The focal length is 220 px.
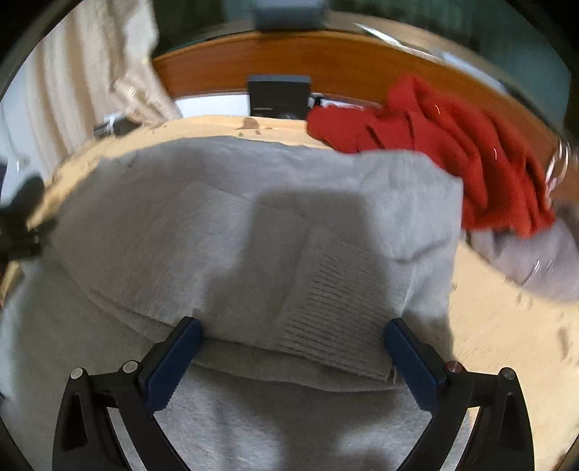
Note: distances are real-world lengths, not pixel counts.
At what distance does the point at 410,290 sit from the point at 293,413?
0.289ft

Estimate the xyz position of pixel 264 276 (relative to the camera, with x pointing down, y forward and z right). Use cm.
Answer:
(1.5, 12.0, -1.5)

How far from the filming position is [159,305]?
0.348 ft

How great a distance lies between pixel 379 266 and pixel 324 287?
0.04 meters

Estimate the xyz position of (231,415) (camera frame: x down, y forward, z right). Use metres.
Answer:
(0.074, 0.076, -0.027)

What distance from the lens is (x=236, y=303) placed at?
0.11 meters

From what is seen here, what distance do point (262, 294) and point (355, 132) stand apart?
0.19 meters

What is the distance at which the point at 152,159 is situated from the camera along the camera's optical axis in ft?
0.73

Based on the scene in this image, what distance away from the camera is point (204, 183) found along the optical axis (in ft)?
0.60

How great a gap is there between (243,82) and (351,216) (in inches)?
12.88

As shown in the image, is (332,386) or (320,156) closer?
(332,386)

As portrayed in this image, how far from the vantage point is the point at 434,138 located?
5.58 inches

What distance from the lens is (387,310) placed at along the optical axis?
0.344 feet

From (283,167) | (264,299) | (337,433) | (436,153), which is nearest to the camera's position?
(337,433)

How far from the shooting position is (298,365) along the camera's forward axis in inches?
3.59

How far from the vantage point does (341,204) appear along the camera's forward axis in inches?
6.48

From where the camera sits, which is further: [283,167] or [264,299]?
[283,167]

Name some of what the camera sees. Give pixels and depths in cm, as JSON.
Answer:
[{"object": "red garment", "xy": [452, 145], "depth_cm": 12.8}, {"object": "grey garment", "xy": [253, 217], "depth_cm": 14.8}]
